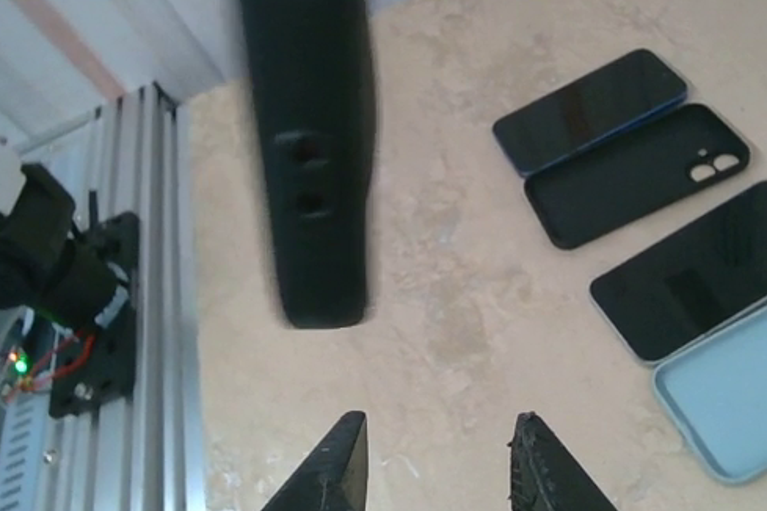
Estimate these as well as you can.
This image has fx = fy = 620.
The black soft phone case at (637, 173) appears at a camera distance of 45 centimetres.
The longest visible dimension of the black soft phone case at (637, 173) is 15 centimetres.
